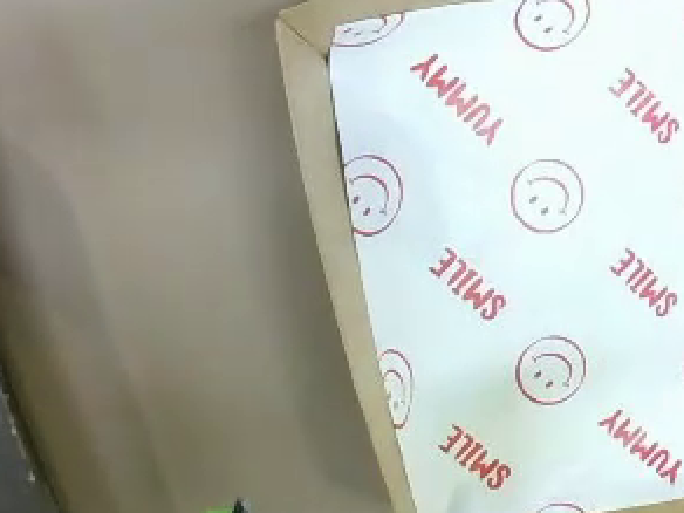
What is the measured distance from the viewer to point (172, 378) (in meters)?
0.202

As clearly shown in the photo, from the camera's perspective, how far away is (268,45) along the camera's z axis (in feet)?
0.619

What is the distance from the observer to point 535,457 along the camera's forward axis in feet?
0.669

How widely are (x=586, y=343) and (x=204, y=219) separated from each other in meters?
0.096

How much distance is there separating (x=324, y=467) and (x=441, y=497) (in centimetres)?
3.0

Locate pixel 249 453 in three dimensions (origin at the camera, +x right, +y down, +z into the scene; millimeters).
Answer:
(-24, 48, 205)

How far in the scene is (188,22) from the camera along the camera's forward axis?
0.188 m

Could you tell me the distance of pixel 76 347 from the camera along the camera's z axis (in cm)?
20.0

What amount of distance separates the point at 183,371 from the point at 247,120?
61 millimetres

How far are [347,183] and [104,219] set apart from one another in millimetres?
58

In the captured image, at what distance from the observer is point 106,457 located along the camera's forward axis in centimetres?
20.5

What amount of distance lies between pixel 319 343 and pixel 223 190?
0.042m

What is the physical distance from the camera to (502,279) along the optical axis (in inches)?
7.71

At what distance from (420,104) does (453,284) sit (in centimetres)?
4.2

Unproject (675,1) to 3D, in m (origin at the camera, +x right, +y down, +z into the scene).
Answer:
(0.077, -0.061, 0.182)

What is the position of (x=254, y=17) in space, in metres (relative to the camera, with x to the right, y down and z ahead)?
(-0.021, -0.054, 0.188)

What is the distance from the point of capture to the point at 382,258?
0.194 m

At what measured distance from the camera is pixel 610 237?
194mm
